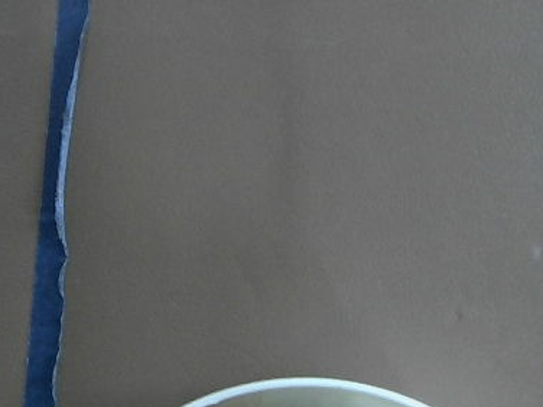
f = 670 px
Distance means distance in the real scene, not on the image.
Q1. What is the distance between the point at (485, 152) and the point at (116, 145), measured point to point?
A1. 11.0 cm

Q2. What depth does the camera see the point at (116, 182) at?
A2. 20.2 cm

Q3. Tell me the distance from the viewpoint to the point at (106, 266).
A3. 20.2 cm

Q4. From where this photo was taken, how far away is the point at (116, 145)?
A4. 20.2 cm

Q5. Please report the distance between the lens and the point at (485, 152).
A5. 20.1 cm

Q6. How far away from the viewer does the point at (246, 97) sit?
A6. 20.2 cm

